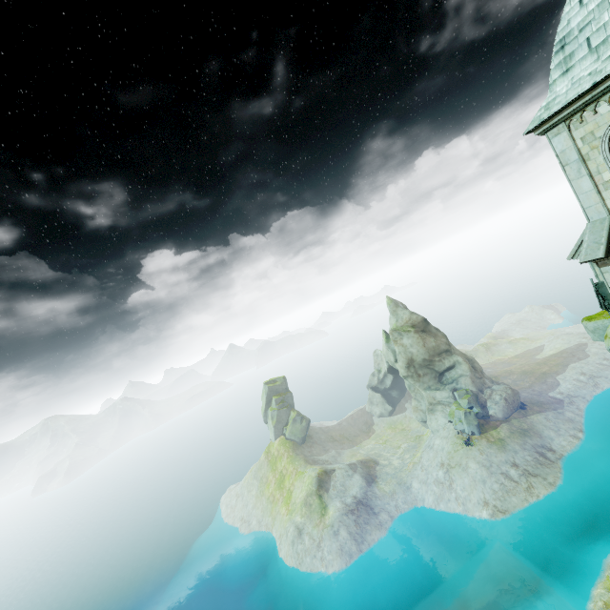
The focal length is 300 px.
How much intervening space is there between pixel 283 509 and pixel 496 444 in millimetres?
43631

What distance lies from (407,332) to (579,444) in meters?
33.2

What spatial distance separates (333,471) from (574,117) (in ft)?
217

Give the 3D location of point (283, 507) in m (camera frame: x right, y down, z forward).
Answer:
(-4.56, 43.08, 64.88)

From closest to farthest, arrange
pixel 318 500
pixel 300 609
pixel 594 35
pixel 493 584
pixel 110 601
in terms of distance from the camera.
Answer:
pixel 594 35, pixel 493 584, pixel 300 609, pixel 318 500, pixel 110 601

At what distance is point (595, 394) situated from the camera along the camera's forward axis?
197 feet

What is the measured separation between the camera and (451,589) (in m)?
41.5

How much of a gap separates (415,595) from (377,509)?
41.9ft

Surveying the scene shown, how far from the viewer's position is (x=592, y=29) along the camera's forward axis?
11.6m

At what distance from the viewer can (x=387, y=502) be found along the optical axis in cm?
5569

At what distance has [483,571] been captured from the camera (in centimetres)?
4131

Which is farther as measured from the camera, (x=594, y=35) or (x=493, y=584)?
(x=493, y=584)

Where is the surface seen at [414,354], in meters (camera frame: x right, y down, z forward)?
(23.77, 10.69, 66.44)

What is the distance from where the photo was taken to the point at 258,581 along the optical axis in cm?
5844

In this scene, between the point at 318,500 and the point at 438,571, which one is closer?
the point at 438,571

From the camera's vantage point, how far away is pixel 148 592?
74125mm

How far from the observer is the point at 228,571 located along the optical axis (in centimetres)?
6394

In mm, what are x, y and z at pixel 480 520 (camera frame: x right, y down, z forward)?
(26360, 32360, 45719)

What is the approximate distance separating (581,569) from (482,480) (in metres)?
13.8

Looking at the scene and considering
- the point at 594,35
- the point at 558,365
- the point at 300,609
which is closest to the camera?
the point at 594,35

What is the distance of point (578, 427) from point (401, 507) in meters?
34.0

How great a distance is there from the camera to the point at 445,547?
153ft

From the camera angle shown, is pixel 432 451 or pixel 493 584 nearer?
pixel 493 584
